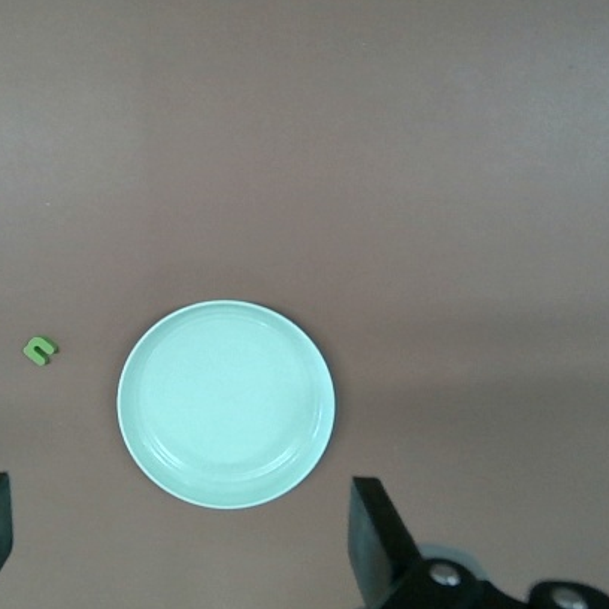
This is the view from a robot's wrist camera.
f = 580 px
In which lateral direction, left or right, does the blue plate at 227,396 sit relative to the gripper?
right
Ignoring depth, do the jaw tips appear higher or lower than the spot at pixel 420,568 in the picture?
higher
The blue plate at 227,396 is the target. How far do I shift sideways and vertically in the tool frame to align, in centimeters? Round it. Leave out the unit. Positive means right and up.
2, -9
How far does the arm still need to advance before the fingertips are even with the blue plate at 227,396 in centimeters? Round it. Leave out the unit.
37
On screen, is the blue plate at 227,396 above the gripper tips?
yes
